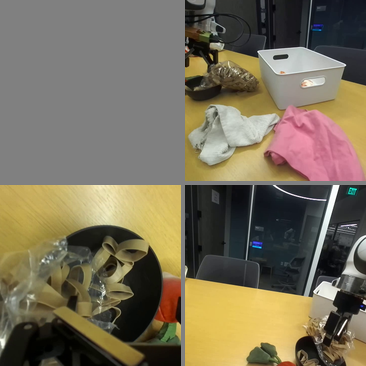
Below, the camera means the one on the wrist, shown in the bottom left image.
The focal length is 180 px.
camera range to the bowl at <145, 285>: 265 millimetres.
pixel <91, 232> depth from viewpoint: 211 millimetres.
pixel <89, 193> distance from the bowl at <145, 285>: 152 millimetres.
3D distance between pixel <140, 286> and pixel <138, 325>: 57 millimetres.
